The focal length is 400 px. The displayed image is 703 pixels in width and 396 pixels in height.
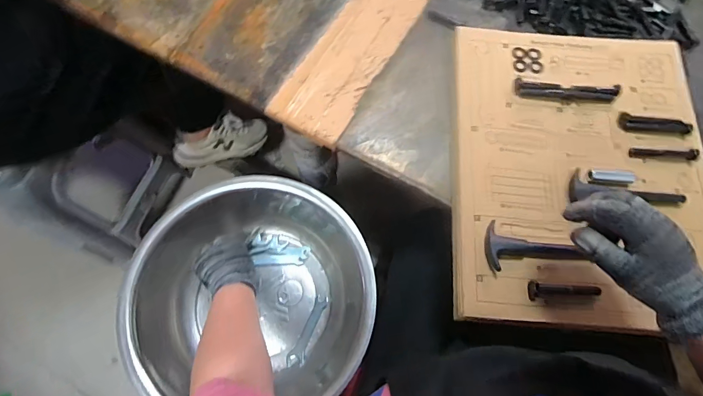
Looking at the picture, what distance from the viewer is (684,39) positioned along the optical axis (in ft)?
1.884

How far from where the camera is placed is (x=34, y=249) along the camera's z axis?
1.256 m

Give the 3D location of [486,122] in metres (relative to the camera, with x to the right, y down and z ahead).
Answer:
(0.170, -0.095, 0.499)

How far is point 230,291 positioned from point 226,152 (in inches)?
27.85

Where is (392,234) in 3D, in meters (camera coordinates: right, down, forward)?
(0.070, 0.062, 0.683)

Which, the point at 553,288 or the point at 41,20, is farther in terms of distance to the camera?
the point at 41,20

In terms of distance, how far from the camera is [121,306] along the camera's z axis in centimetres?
57.7

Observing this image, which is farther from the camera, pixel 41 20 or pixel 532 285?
pixel 41 20

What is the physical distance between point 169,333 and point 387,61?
51.2 centimetres

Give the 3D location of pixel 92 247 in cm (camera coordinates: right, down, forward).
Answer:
(-71.1, 13.4, 112.5)

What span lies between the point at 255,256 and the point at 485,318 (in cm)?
40.3

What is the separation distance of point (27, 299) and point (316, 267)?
115.2 cm

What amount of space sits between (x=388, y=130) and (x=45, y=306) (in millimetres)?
1338

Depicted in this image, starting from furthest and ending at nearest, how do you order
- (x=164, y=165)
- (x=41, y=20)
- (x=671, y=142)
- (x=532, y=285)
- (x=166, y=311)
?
(x=164, y=165) > (x=41, y=20) > (x=166, y=311) > (x=671, y=142) > (x=532, y=285)

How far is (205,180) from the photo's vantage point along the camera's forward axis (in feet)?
4.628

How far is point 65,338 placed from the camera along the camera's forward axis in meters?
1.282

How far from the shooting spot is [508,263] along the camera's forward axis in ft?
1.445

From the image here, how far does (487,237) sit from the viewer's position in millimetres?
447

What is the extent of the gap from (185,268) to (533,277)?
0.525m

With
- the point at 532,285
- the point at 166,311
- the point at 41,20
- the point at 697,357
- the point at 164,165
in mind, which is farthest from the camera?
the point at 164,165

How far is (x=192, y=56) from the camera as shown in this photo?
57.4 centimetres

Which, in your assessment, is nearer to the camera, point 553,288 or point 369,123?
point 553,288

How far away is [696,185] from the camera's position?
0.471 metres
